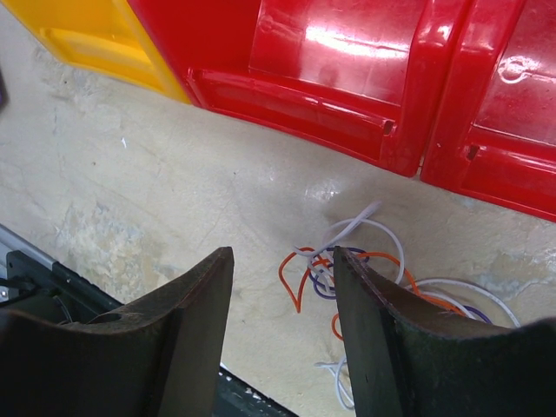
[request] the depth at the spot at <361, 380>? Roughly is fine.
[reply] 10 cm
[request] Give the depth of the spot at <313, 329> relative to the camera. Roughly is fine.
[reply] 21 cm
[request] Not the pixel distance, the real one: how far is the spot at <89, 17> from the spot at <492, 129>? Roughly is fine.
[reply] 25 cm
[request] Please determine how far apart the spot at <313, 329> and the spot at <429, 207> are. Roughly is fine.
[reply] 10 cm
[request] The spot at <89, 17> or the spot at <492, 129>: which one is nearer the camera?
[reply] The spot at <492, 129>
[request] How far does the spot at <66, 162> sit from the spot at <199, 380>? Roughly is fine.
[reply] 28 cm
